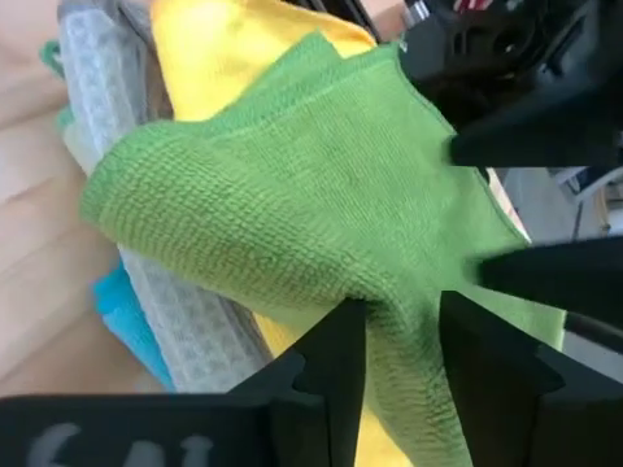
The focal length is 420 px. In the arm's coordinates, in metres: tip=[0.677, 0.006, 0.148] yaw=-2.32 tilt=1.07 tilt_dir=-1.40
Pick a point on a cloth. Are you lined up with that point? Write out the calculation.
Cloth: at (396, 357)
Going straight down, the gripper lands at: (400, 311)
Gap right in the image ≈ 0.003 m
Gap up in the image ≈ -0.012 m
Image right, in the arm's axes = (cos(yaw), sin(yaw)) = (cos(-2.32), sin(-2.32)) = (-0.681, -0.732)
Image up, in the arm's axes = (-sin(yaw), cos(yaw)) = (0.732, -0.681)
Move = gap right × image right + gap up × image up = 0.003 × (-0.681, -0.732) + (-0.012) × (0.732, -0.681) = (-0.011, 0.006) m
Goal = tip + move = (0.677, 0.006) + (-0.011, 0.006) = (0.666, 0.012) m
Length of the move = √((-0.011)² + 0.006²) = 0.013 m
Lined up (within 0.02 m)? 0.013 < 0.02, so yes
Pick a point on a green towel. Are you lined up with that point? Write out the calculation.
Green towel: at (331, 222)
Going straight down, the gripper lands at: (400, 311)
Gap right in the image ≈ -0.016 m
Gap up in the image ≈ 0.023 m
Image right, in the arm's axes = (cos(yaw), sin(yaw)) = (cos(-2.32), sin(-2.32)) = (-0.681, -0.732)
Image up, in the arm's axes = (-sin(yaw), cos(yaw)) = (0.732, -0.681)
Move = gap right × image right + gap up × image up = -0.016 × (-0.681, -0.732) + 0.023 × (0.732, -0.681) = (0.028, -0.004) m
Goal = tip + move = (0.677, 0.006) + (0.028, -0.004) = (0.705, 0.002) m
Length of the move = √(0.028² + (-0.004)²) = 0.028 m
Lined up (within 0.02 m)? 0.028 ≥ 0.02, so no
